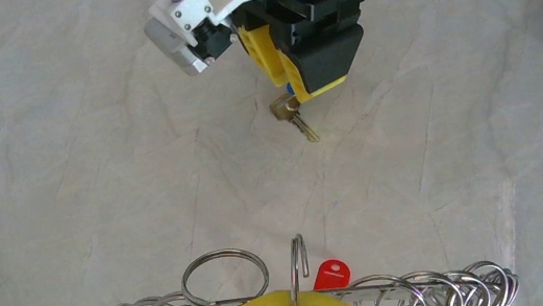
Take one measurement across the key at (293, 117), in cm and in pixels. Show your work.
Physical size ≈ 4.7 cm
Edges: (278, 98), (312, 141)
Apparent size = √((312 − 278)² + (141 − 98)²) = 55 px
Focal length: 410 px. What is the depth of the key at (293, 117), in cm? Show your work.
Depth = focal length × physical size / apparent size = 410 × 4.7 / 55 = 35.0 cm
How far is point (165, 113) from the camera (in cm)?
35.7
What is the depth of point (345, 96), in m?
0.345
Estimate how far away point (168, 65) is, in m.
0.379
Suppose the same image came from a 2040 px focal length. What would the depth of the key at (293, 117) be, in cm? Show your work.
Depth = focal length × physical size / apparent size = 2040 × 4.7 / 55 = 174.3 cm
